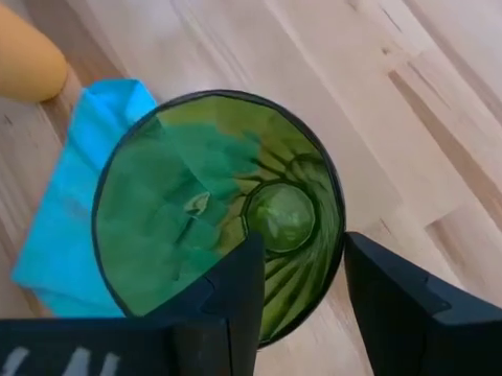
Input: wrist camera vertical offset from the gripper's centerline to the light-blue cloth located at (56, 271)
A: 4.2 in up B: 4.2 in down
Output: B
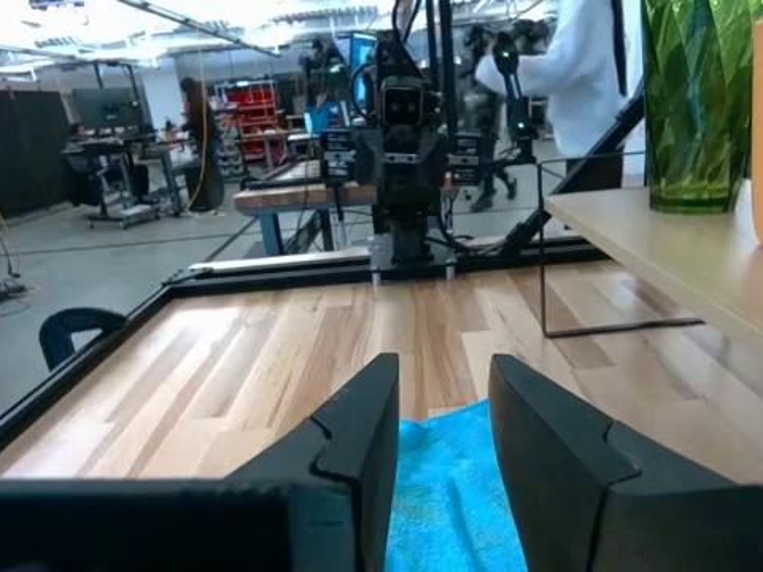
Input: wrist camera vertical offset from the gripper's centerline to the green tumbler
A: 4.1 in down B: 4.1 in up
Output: B
